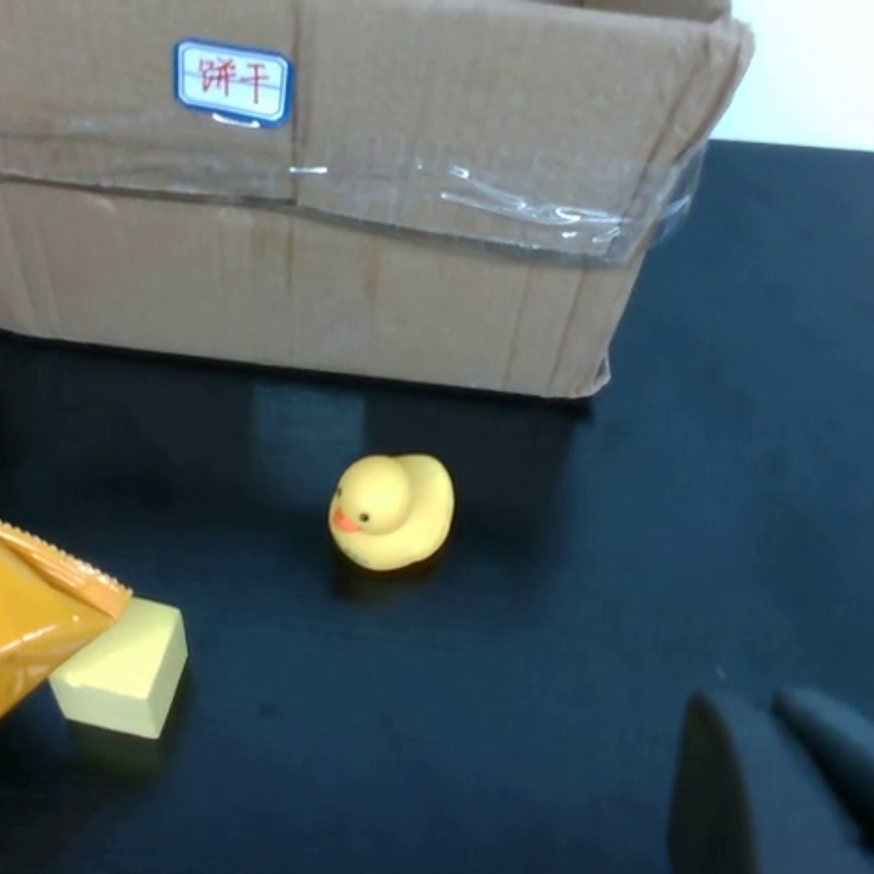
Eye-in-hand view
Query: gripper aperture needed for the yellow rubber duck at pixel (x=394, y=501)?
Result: 5 cm
